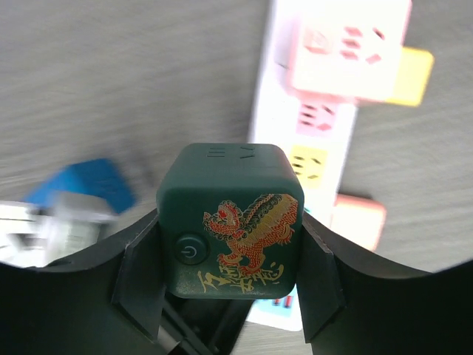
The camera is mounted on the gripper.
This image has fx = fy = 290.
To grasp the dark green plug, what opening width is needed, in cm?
about 5.4 cm
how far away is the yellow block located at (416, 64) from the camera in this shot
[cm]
about 21.6 cm
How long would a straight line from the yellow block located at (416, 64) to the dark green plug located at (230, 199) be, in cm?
about 19.9 cm
